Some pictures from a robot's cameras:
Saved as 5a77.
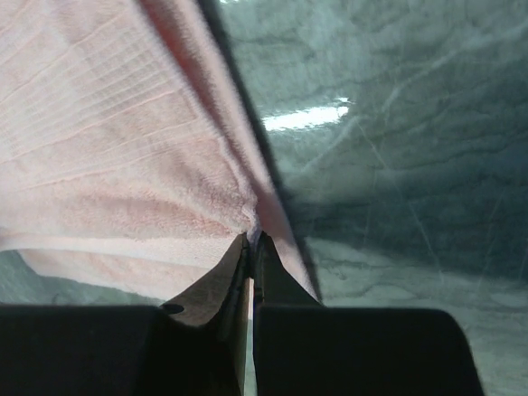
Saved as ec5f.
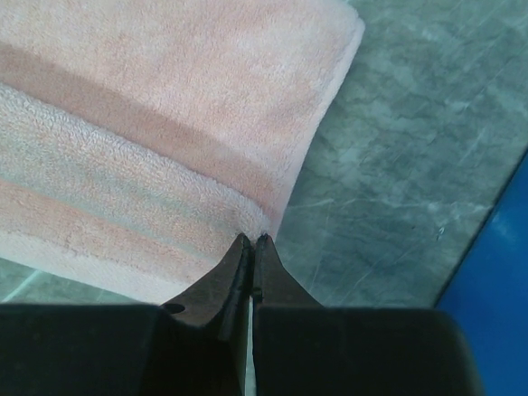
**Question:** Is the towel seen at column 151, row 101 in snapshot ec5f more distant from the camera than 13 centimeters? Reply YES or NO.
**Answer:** YES.

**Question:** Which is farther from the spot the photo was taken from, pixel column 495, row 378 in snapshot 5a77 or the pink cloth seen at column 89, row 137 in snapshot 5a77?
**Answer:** The pink cloth seen at column 89, row 137 in snapshot 5a77.

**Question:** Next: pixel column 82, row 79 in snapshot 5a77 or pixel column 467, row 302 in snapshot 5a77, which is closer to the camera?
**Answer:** Pixel column 467, row 302 in snapshot 5a77.

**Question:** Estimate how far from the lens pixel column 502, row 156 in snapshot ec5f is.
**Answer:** 23.5 centimeters.

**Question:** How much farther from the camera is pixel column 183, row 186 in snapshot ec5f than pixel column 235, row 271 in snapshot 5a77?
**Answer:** 7.3 centimeters.

